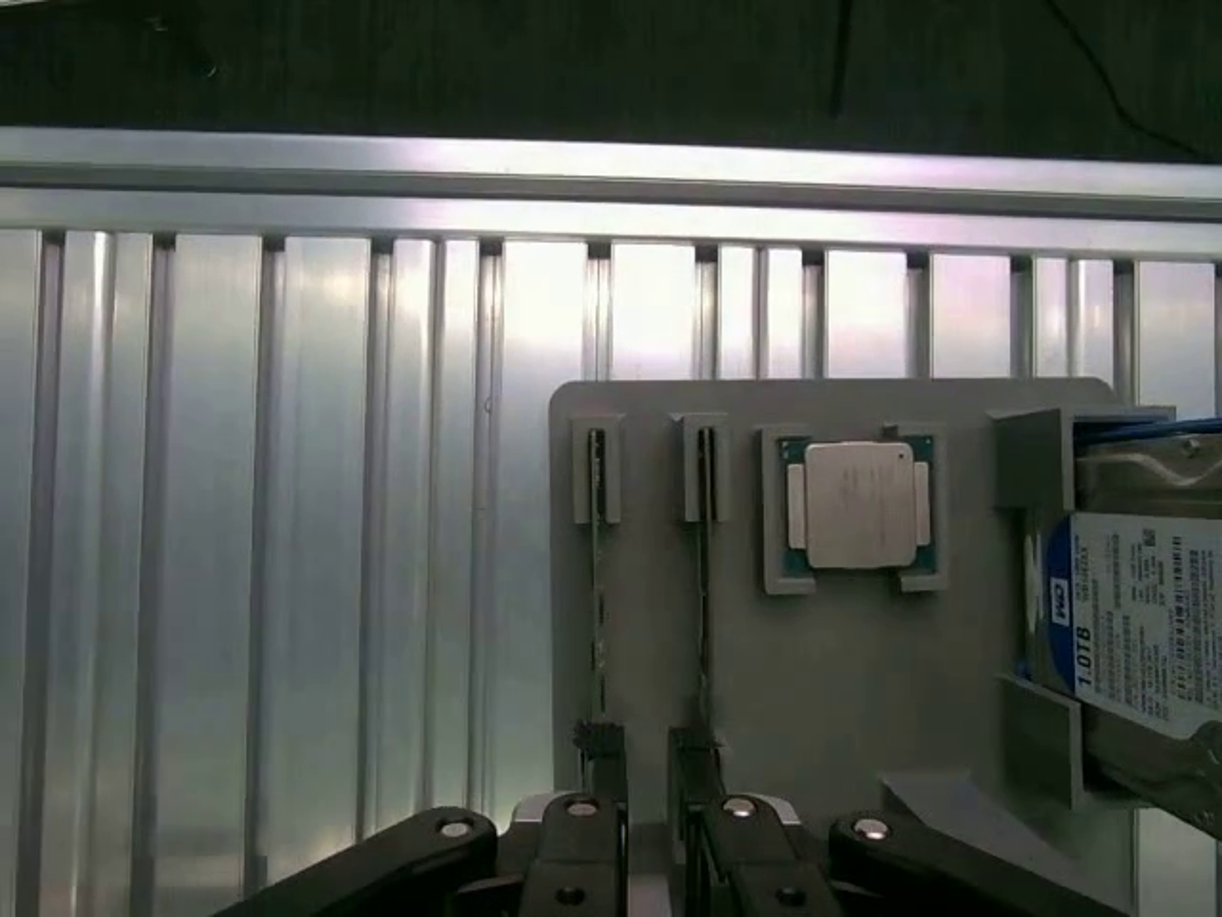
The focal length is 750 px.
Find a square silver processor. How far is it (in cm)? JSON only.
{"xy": [854, 505], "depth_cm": 25.5}
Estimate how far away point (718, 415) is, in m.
0.247
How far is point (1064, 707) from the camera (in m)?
0.234
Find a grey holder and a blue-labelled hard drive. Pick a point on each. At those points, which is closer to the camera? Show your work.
Grey holder: pixel (858, 686), depth ≈ 26.7 cm
Blue-labelled hard drive: pixel (1144, 639), depth ≈ 20.8 cm
Comparison: 20.8 < 26.7
Closer: blue-labelled hard drive
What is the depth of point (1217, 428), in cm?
18.9
